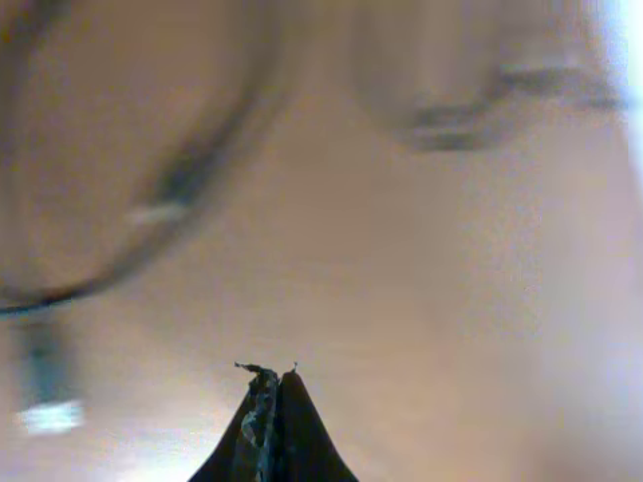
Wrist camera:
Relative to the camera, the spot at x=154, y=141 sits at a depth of 8.1 inches.
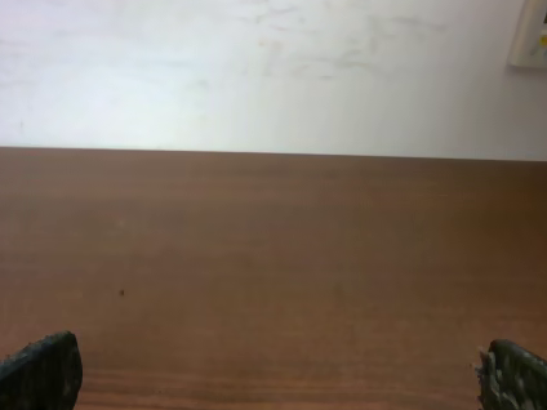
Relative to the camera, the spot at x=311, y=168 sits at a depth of 23.0 inches.
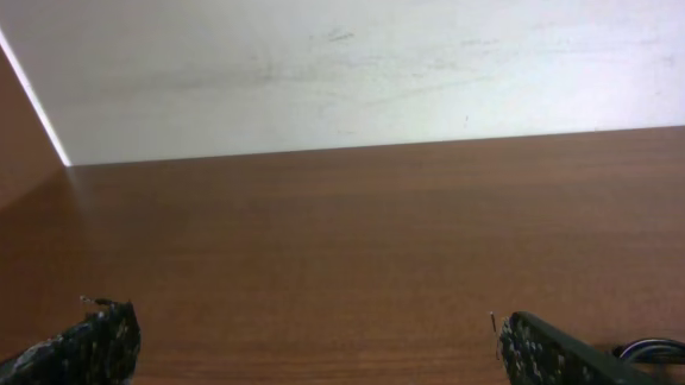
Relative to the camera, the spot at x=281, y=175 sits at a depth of 22.2 inches.
